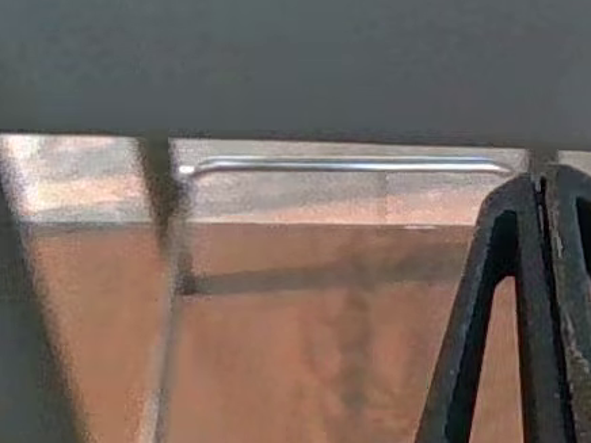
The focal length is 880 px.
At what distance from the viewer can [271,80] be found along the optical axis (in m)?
0.321

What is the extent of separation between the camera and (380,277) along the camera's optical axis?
1007mm

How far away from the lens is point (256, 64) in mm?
316

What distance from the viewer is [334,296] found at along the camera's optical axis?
99.4 centimetres

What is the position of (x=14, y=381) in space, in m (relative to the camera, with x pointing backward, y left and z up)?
(-0.476, 0.138, -0.081)

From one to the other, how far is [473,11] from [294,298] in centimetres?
72.2

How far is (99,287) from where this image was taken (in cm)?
102.9

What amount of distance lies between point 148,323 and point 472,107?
2.362 feet

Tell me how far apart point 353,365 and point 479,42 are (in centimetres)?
66.0

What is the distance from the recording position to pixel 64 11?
31.0cm

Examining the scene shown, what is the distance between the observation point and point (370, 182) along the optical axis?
3.683 ft

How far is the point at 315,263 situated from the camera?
40.49 inches

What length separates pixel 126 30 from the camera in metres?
0.312

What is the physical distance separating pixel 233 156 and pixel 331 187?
0.453ft

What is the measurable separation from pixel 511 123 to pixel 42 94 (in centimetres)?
17.0

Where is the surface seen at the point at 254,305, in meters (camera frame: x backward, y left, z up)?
(-0.993, 0.040, -0.093)

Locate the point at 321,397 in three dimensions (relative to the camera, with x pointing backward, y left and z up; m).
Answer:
(-0.899, -0.030, -0.179)
